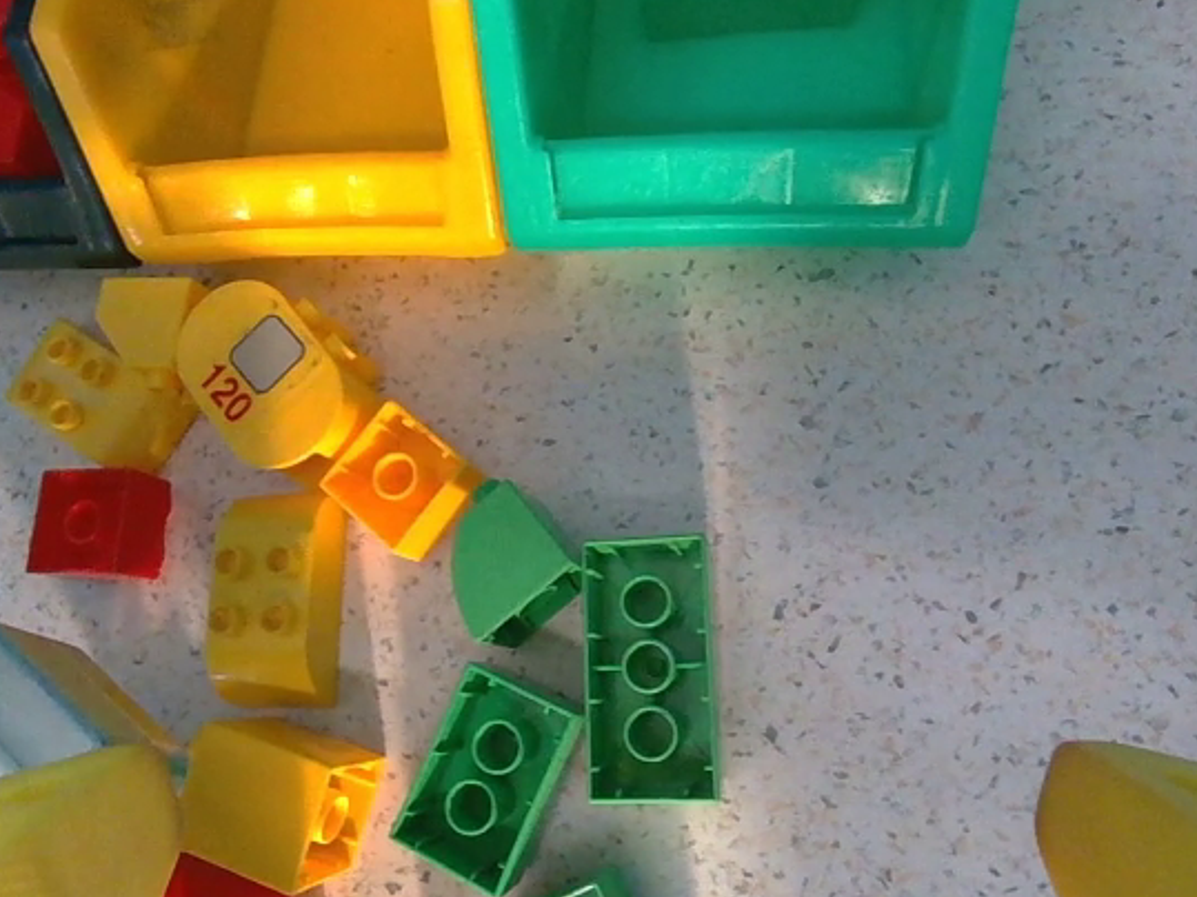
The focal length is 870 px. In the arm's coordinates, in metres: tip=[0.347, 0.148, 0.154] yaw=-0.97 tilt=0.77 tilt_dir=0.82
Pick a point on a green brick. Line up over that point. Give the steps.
Green brick: at (649, 698)
Going straight down, the gripper lands at: (704, 754)
Gap right in the image ≈ -0.014 m
Gap up in the image ≈ 0.013 m
Image right, in the arm's axes = (cos(yaw), sin(yaw)) = (cos(-0.97), sin(-0.97)) = (0.565, -0.825)
Image up, in the arm's axes = (-sin(yaw), cos(yaw)) = (0.825, 0.565)
Move = gap right × image right + gap up × image up = -0.014 × (0.565, -0.825) + 0.013 × (0.825, 0.565) = (0.003, 0.019) m
Goal = tip + move = (0.347, 0.148) + (0.003, 0.019) = (0.350, 0.167) m
Distance to move = √(0.003² + 0.019²) = 0.019 m
Lined up before moving (within 0.02 m)? 0.019 < 0.02, so yes
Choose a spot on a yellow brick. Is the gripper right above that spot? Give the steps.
Yellow brick: at (280, 547)
Going straight down, the gripper lands at: (704, 754)
Gap right in the image ≈ -0.117 m
Gap up in the image ≈ 0.054 m
Image right, in the arm's axes = (cos(yaw), sin(yaw)) = (cos(-0.97), sin(-0.97)) = (0.565, -0.825)
Image up, in the arm's axes = (-sin(yaw), cos(yaw)) = (0.825, 0.565)
Move = gap right × image right + gap up × image up = -0.117 × (0.565, -0.825) + 0.054 × (0.825, 0.565) = (-0.022, 0.127) m
Goal = tip + move = (0.347, 0.148) + (-0.022, 0.127) = (0.325, 0.275) m
Distance to move = √((-0.022)² + 0.127²) = 0.129 m
Lined up (within 0.02 m)? 0.129 ≥ 0.02, so no
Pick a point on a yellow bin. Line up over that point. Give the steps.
Yellow bin: at (269, 83)
Going straight down, the gripper lands at: (704, 754)
Gap right in the image ≈ -0.144 m
Gap up in the image ≈ 0.223 m
Image right, in the arm's axes = (cos(yaw), sin(yaw)) = (cos(-0.97), sin(-0.97)) = (0.565, -0.825)
Image up, in the arm's axes = (-sin(yaw), cos(yaw)) = (0.825, 0.565)
Move = gap right × image right + gap up × image up = -0.144 × (0.565, -0.825) + 0.223 × (0.825, 0.565) = (0.103, 0.245) m
Goal = tip + move = (0.347, 0.148) + (0.103, 0.245) = (0.450, 0.393) m
Distance to move = √(0.103² + 0.245²) = 0.266 m
Lined up before moving (within 0.02 m)? 0.266 ≥ 0.02, so no
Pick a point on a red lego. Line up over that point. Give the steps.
Red lego: at (103, 516)
Going straight down, the gripper lands at: (704, 754)
Gap right in the image ≈ -0.176 m
Gap up in the image ≈ 0.066 m
Image right, in the arm's axes = (cos(yaw), sin(yaw)) = (cos(-0.97), sin(-0.97)) = (0.565, -0.825)
Image up, in the arm's axes = (-sin(yaw), cos(yaw)) = (0.825, 0.565)
Move = gap right × image right + gap up × image up = -0.176 × (0.565, -0.825) + 0.066 × (0.825, 0.565) = (-0.045, 0.182) m
Goal = tip + move = (0.347, 0.148) + (-0.045, 0.182) = (0.302, 0.330) m
Distance to move = √((-0.045)² + 0.182²) = 0.187 m
Lined up before moving (within 0.02 m)? 0.187 ≥ 0.02, so no
